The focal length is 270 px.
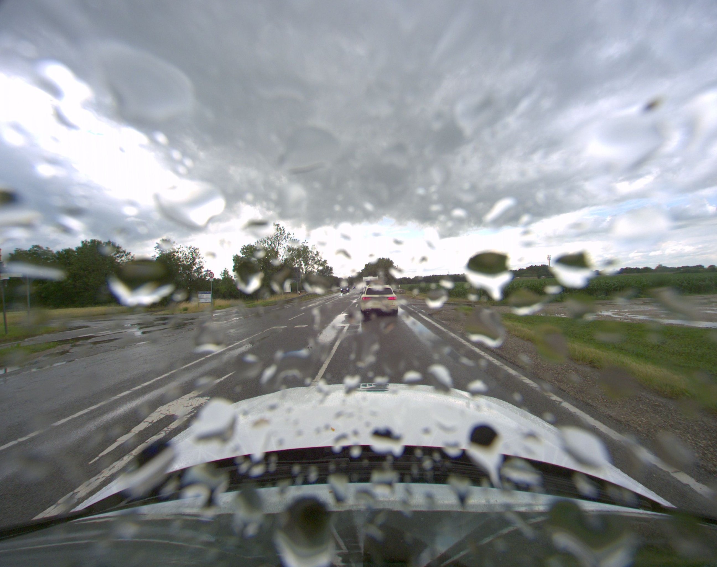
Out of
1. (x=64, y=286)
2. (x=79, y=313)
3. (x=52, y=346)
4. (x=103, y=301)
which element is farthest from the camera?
(x=103, y=301)

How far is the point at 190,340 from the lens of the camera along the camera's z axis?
332 inches

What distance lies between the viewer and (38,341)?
10.1m

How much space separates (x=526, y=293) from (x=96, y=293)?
62.9 metres

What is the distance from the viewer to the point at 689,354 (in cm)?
669

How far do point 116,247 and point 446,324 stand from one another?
2356 inches

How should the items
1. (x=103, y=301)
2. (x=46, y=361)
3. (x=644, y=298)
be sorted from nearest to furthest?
(x=46, y=361) < (x=644, y=298) < (x=103, y=301)

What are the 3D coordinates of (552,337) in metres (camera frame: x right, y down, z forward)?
(5.39, 1.55, 7.64)

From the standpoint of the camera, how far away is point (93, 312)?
3228 centimetres

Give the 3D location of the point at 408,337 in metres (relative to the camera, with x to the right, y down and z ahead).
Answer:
(1.27, 1.53, 7.56)

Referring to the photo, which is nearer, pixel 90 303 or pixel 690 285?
pixel 690 285

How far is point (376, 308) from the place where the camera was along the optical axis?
12272 millimetres

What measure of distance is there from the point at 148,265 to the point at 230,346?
1819 inches

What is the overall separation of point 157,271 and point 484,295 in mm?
47933

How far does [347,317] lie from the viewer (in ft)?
40.0

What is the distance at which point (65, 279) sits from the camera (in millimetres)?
41420

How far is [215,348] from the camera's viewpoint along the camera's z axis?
709cm

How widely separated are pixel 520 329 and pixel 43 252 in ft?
223

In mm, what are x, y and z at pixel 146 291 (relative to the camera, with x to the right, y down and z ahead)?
(-33177, 1485, 40991)

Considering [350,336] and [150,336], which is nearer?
[350,336]

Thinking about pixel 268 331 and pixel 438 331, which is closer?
pixel 438 331

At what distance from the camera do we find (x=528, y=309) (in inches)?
676

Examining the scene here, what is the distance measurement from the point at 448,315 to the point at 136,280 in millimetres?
55900
